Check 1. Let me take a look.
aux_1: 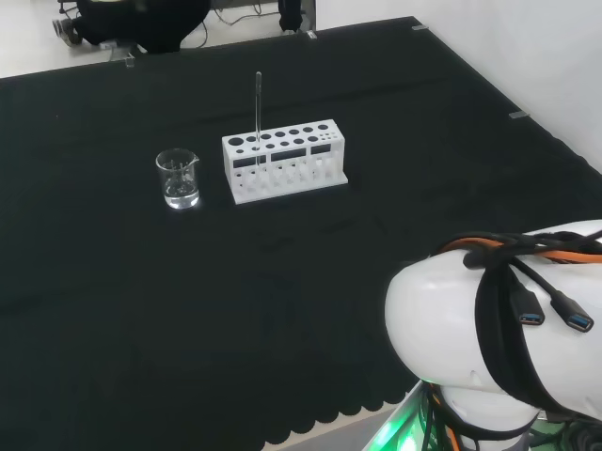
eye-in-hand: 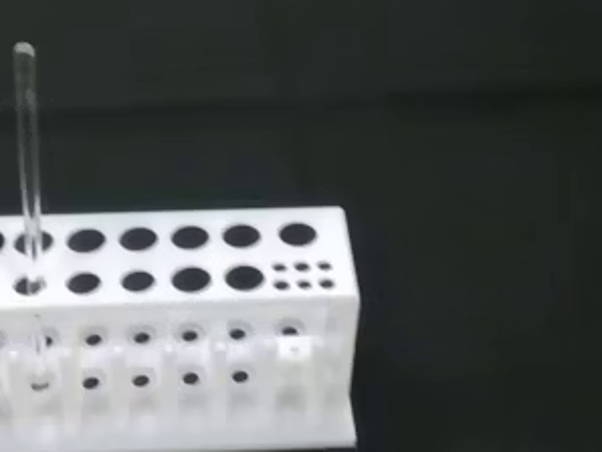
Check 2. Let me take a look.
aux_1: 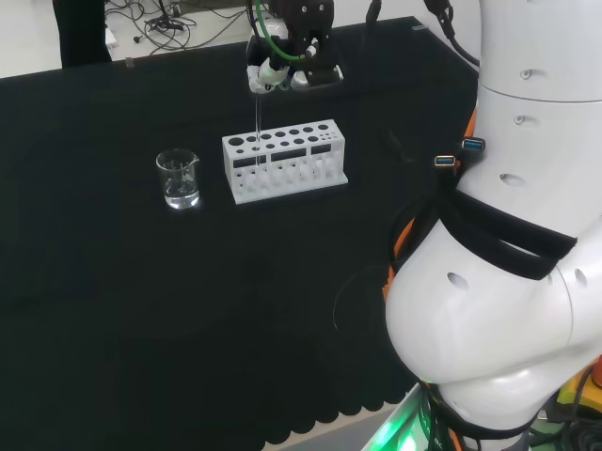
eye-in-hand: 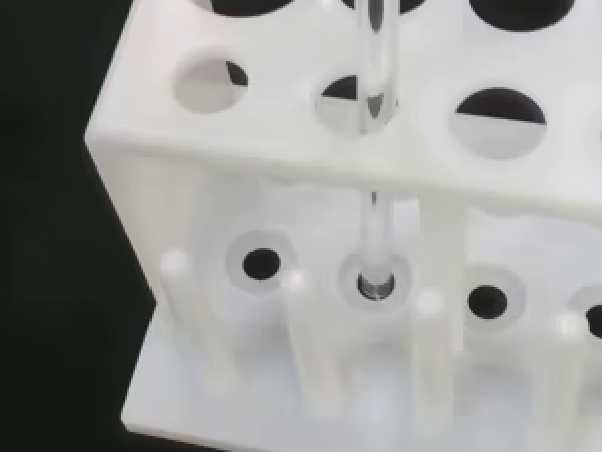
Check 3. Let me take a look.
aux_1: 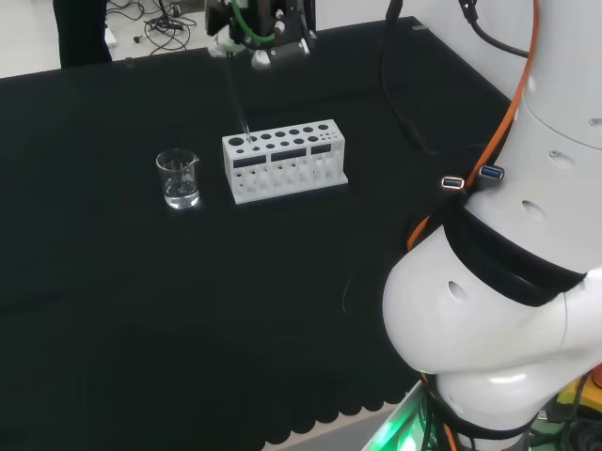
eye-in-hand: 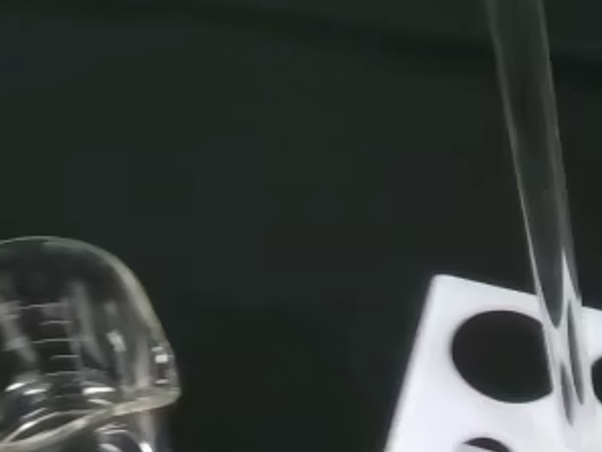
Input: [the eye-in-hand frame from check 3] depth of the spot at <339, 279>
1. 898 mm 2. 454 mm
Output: 2
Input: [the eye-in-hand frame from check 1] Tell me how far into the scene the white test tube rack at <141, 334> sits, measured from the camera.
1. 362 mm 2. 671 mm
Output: 2
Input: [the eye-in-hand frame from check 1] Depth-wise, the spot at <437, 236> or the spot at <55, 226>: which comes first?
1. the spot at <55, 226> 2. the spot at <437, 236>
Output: 1
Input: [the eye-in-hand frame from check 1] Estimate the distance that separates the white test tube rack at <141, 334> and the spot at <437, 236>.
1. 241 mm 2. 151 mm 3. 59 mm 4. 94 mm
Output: 1
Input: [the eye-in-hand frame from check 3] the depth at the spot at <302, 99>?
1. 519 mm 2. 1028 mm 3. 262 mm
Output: 1
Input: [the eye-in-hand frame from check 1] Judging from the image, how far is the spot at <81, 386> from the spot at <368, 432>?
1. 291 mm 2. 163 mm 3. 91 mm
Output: 2
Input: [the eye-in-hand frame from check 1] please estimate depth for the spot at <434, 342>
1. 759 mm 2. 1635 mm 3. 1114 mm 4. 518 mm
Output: 1
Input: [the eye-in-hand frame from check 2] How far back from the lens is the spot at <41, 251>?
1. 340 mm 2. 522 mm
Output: 1
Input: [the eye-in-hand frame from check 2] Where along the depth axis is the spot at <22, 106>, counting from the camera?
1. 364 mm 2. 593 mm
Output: 1
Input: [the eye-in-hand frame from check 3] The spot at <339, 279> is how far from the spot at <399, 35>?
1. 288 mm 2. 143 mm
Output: 2
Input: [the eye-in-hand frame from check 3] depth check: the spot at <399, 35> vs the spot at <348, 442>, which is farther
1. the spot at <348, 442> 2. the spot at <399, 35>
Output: 2
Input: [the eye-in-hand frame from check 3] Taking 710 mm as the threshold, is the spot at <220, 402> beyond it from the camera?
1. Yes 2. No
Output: 2
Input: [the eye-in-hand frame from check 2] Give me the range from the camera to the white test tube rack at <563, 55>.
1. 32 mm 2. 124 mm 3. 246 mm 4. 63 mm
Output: 3
